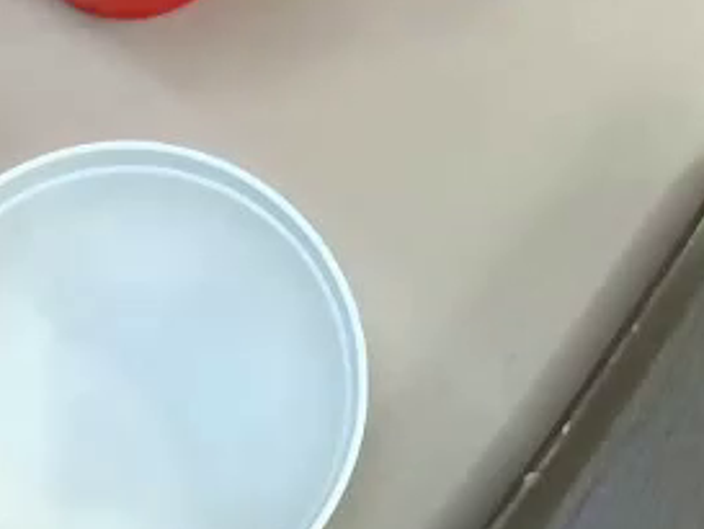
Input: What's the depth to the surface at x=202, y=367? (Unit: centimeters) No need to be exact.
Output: 25
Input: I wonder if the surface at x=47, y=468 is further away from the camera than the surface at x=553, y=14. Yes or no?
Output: No
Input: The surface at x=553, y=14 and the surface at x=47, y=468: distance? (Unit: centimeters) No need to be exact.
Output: 21
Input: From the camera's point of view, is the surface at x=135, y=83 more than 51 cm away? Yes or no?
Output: No
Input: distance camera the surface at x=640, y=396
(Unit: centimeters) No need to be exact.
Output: 26
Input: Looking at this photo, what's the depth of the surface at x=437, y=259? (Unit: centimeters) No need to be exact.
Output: 27
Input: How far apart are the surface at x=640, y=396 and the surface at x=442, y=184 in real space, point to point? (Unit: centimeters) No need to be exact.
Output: 8
